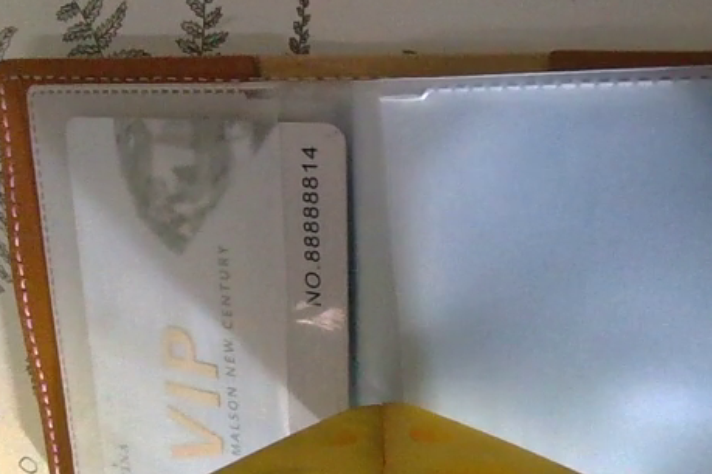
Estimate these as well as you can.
<question>How far does the thin pale card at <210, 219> sit to either side of the jaws?
(a) 2.8 centimeters left (b) 2.8 centimeters right</question>
<answer>(a)</answer>
<question>What advance is still needed to bring the fingertips level with the thin pale card?</question>
<answer>1.9 centimeters</answer>
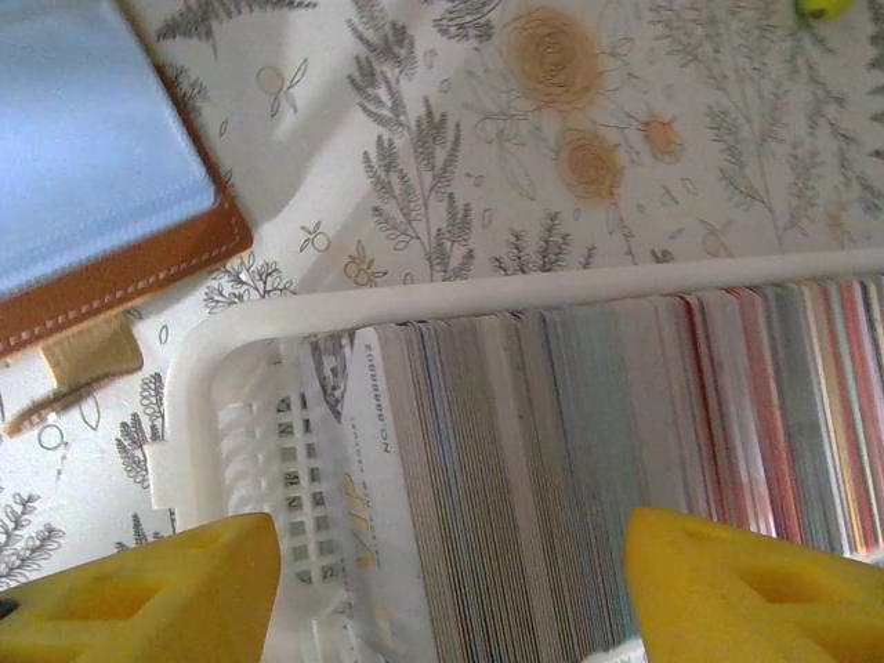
<question>How far does the white tray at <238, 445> sit to either side of the jaws?
(a) 6.1 centimeters right (b) 6.1 centimeters left</question>
<answer>(b)</answer>
<question>What advance is still needed to bring the fingertips level with the white tray?
(a) 5.8 centimeters (b) 11.4 centimeters</question>
<answer>(a)</answer>
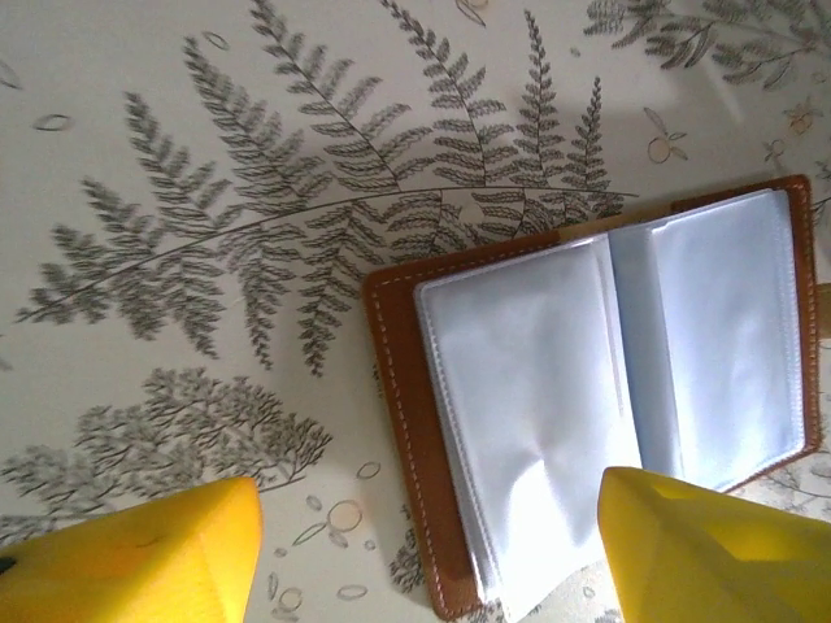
<question>How far does the card holder at <391, 286> sit to either side of the jaws?</question>
<answer>0.9 centimeters left</answer>
<question>What advance is still needed to bring the fingertips level with the card holder at <391, 286>?
(a) 12.5 centimeters (b) 4.9 centimeters (c) 7.8 centimeters</question>
<answer>(b)</answer>
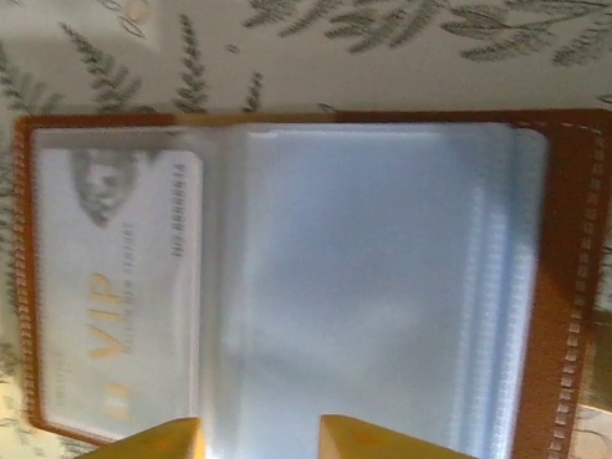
<question>How far does the thin pale card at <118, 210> sit to either side of the jaws?
(a) 4.1 centimeters right (b) 4.1 centimeters left</question>
<answer>(b)</answer>
<question>What advance is still needed to bring the fingertips level with the thin pale card?
(a) 4.4 centimeters (b) 6.7 centimeters (c) 2.0 centimeters (d) 3.0 centimeters</question>
<answer>(b)</answer>
